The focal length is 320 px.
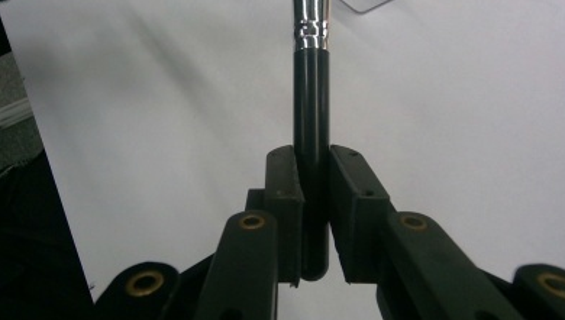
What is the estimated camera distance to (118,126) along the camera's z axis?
0.24m

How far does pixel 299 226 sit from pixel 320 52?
4.7 centimetres

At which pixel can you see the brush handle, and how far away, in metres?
(312,78), 0.086 metres

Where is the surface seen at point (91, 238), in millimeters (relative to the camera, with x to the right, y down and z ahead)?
(-121, 50, 199)

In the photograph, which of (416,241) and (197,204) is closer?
(416,241)

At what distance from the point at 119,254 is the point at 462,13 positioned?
0.35 meters

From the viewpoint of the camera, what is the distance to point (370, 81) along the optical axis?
260mm

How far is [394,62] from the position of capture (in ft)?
0.89

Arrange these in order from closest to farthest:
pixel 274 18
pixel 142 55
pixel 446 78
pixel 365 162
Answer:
pixel 365 162 → pixel 446 78 → pixel 142 55 → pixel 274 18

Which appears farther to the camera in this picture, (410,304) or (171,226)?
(171,226)

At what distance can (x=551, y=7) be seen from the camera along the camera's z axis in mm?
299

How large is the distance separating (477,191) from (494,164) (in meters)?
0.03

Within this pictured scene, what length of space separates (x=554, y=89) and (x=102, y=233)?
1.156ft

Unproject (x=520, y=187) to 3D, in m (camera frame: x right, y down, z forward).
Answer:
(0.160, 0.018, 0.209)

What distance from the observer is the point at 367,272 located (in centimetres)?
7.6

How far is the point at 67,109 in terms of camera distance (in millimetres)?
253

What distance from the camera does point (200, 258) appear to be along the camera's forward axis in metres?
0.19

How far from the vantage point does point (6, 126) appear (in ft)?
3.59
